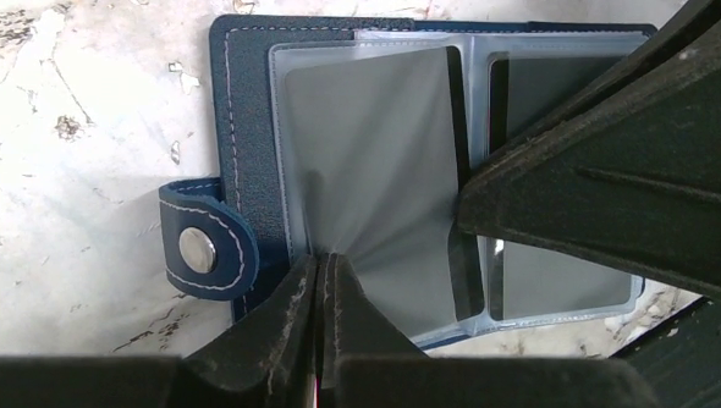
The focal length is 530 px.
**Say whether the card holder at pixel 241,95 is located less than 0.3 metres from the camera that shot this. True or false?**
True.

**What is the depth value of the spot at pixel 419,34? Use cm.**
15.2

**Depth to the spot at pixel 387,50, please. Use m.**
0.148

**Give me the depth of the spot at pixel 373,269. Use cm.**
15.6

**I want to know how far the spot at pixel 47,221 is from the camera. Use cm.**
12.5

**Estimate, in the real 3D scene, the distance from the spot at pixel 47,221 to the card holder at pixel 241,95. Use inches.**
2.2

